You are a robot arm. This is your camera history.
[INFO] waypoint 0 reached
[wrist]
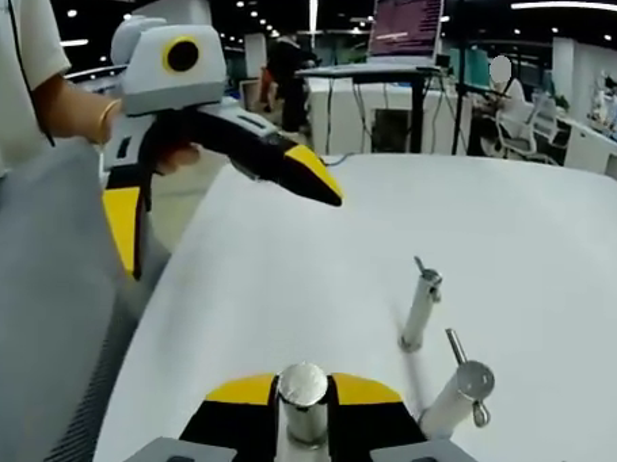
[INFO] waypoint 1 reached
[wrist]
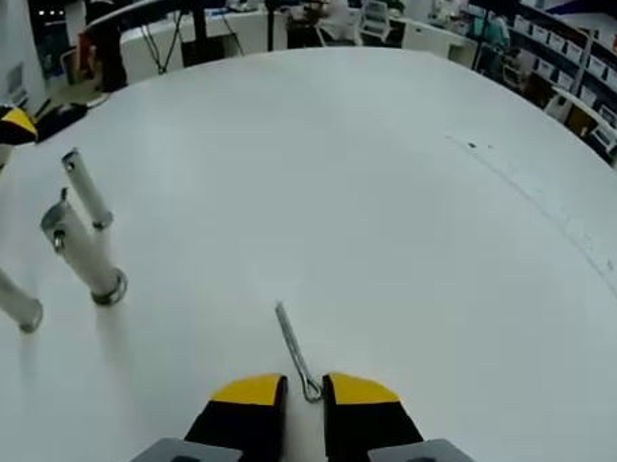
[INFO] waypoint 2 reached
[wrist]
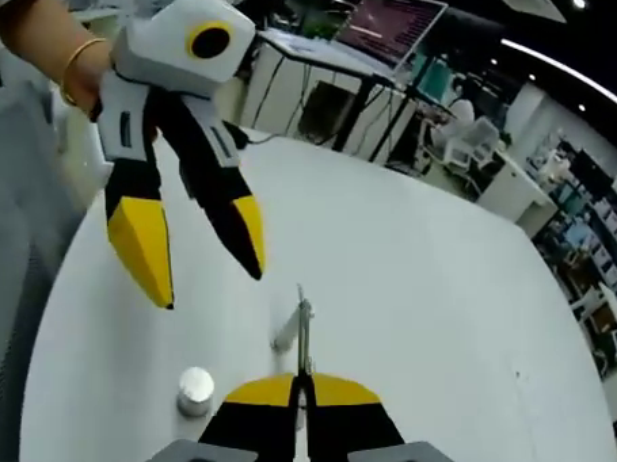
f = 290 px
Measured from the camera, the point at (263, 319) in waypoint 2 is 25.0 centimeters away.
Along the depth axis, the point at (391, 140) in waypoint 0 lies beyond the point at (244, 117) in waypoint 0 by 194.9 centimeters.
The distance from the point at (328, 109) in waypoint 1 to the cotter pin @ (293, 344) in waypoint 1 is 27.9 centimeters.
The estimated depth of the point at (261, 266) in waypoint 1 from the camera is 16.3 centimeters.
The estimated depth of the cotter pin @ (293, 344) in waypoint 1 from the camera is 13.1 centimeters.
